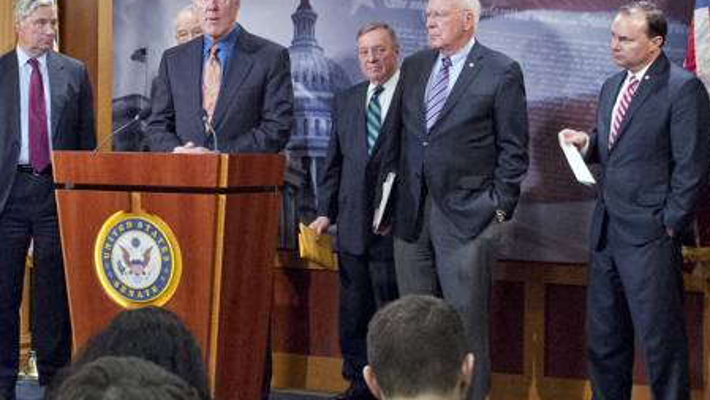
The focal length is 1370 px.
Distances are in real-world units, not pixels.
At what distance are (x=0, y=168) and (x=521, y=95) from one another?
2157mm

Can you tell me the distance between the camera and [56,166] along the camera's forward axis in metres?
4.34

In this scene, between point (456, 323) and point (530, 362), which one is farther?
point (530, 362)

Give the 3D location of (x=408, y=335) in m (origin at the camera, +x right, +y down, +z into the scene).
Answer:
(0.09, 0.23, 2.28)

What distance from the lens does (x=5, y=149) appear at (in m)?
5.63

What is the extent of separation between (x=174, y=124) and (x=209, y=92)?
19cm

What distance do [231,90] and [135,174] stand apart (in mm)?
725

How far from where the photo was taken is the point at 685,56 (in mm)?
5542

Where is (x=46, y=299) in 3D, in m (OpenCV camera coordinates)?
(-1.29, 0.42, 5.70)

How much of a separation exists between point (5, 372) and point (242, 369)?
5.99ft

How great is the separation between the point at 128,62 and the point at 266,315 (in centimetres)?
260

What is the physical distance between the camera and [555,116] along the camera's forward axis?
5888mm

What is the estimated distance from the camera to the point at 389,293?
5887mm

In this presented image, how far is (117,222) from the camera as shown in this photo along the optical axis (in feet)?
13.8

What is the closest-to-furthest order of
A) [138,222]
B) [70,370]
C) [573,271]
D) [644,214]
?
[70,370]
[138,222]
[644,214]
[573,271]

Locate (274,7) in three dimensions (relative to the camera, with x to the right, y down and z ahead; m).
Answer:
(-0.38, -0.91, 6.44)

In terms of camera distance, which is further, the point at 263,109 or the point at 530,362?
the point at 530,362

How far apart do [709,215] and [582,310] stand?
2.79ft

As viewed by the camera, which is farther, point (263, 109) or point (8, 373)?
point (8, 373)

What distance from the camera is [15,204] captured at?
5.64m

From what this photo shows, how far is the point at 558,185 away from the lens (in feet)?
19.3

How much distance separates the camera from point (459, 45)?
5.24m

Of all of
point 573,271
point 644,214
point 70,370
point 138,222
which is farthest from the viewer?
point 573,271
